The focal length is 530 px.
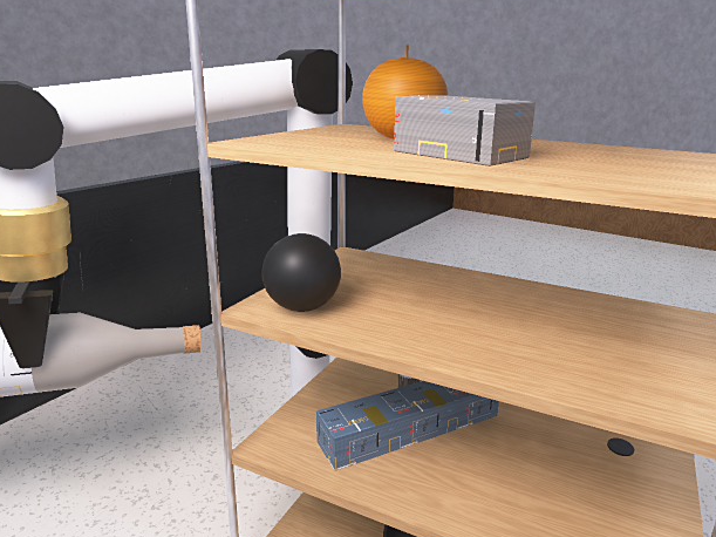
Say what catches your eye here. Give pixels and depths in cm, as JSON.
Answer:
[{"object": "box", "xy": [464, 128], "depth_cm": 34.6}, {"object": "bottle", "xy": [66, 361], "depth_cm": 53.8}]

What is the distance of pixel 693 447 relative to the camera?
1.004 ft

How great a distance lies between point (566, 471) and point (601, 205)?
1.439 m

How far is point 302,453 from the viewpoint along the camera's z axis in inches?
20.14

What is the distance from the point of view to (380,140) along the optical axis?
0.457 metres

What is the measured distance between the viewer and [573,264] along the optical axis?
1446 millimetres

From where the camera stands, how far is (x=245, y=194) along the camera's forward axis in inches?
43.42

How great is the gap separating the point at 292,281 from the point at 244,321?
57 millimetres

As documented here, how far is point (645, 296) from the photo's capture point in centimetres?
124.1

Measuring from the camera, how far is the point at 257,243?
1.163 metres

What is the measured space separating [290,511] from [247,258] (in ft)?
2.027

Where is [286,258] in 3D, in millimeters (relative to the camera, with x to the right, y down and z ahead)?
(-57, -8, 432)

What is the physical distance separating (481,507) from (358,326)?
183 mm

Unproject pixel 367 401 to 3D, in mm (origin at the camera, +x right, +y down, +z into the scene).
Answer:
(9, 129, 525)

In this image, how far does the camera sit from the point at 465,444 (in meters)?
0.519
